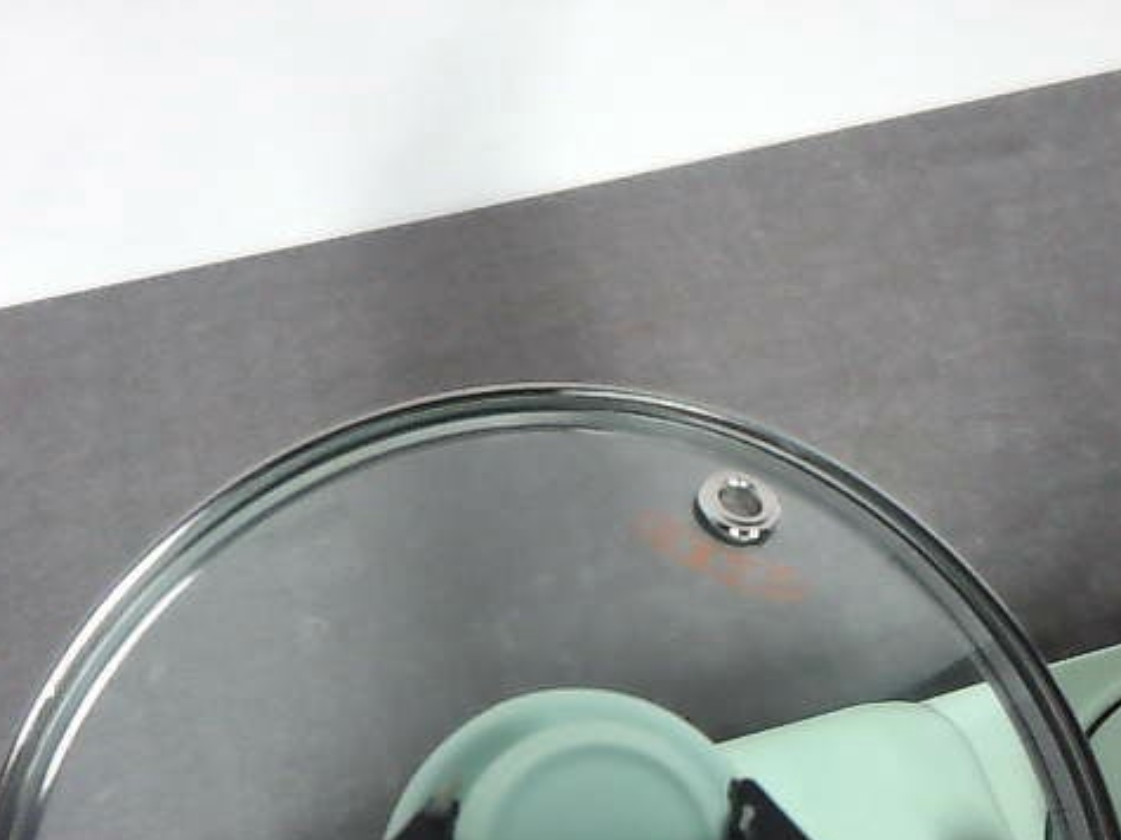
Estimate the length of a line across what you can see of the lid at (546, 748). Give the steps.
Actual size ≈ 15.0 cm
Edges: (10, 758), (1081, 740)
Size in pixels = √((1081 − 10)² + (758 − 740)²) = 1071 px
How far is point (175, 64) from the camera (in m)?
0.422
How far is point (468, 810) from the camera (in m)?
0.109
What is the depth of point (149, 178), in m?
0.470
